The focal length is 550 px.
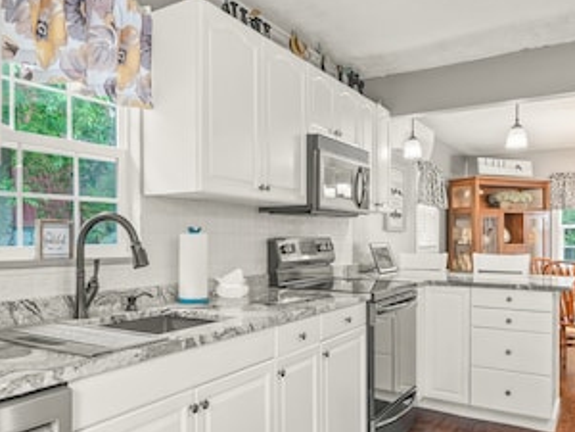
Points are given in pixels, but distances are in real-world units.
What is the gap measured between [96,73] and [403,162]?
3667 mm

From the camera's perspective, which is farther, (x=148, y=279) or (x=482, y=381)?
(x=482, y=381)

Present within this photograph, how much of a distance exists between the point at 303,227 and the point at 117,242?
158 centimetres

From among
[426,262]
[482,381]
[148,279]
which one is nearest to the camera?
[148,279]

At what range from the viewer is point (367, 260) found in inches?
171

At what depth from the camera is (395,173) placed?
5018 mm

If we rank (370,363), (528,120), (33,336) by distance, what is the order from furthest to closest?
(528,120) → (370,363) → (33,336)

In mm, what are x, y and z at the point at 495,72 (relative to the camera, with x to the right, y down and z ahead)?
(1387, -960, 3737)

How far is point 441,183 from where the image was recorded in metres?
6.78

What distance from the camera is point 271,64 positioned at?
106 inches

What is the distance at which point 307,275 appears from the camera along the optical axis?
10.9 feet

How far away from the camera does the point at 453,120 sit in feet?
18.5

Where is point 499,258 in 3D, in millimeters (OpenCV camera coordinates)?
(1515, 306, 3976)

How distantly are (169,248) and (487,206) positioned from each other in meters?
5.62

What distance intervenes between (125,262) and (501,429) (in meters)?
2.56

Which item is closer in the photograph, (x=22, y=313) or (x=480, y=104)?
(x=22, y=313)

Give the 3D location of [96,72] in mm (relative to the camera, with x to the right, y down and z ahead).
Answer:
(-714, -535, 2040)

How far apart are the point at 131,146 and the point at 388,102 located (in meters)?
2.39

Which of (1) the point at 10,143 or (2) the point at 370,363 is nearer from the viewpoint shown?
(1) the point at 10,143

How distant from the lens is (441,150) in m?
7.02

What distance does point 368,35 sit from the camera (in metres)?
3.48

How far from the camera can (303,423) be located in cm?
221

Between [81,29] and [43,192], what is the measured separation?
0.61 m
